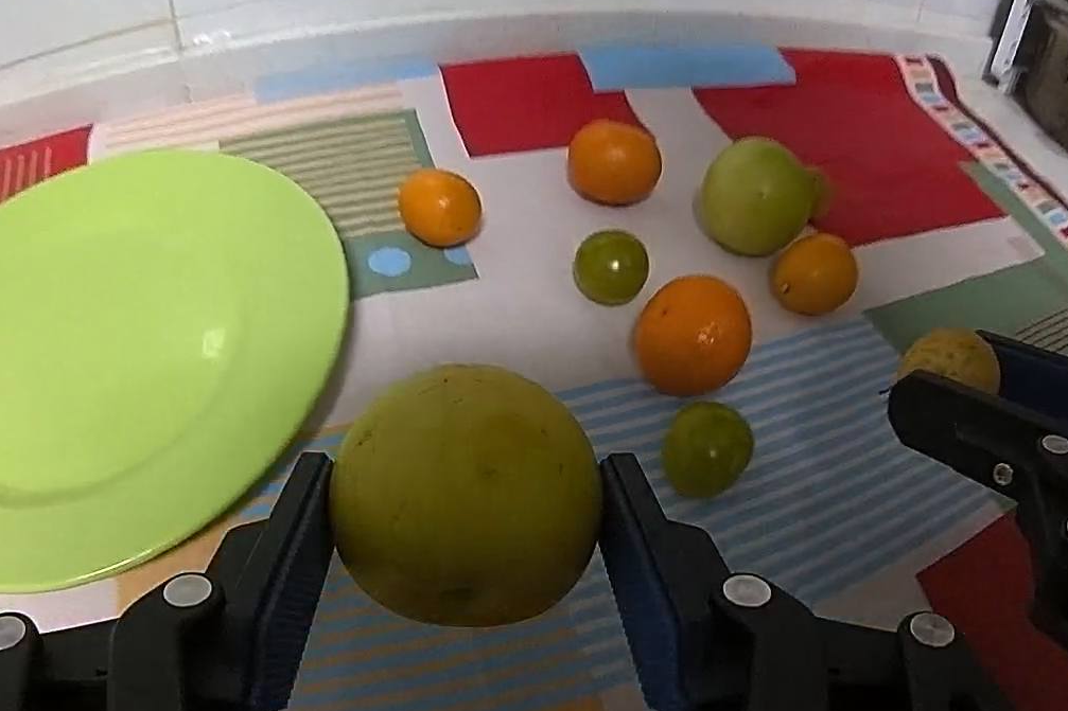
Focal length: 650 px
Question: Which is nearer the left edge of the frame, the orange seen at (694, 324) or the large yellow-green fruit seen at (464, 482)?
Answer: the large yellow-green fruit

Question: Which side of the orange seen at (694, 324), right or left as the camera sees it, would you poke so that it slides farther from the large yellow-green fruit seen at (464, 482)?
Answer: left

Question: Suppose a toy car drives from the lime-green plate seen at (122, 343) straight to the photo's right side. Does it have to cross the middle of the photo?
Answer: yes

Question: Sorting items by how far they are from the camera, farthest first, does the orange seen at (694, 324) come after the large yellow-green fruit seen at (464, 482)?
Answer: no

Question: If the lime-green plate seen at (122, 343) must end up exactly halfway across the photo, which way does it travel, left or right?
Answer: right

Question: In a depth map where nearer surfaces are rendered brighter, which of the orange seen at (694, 324) or the large yellow-green fruit seen at (464, 482) would appear darker?
Answer: the orange

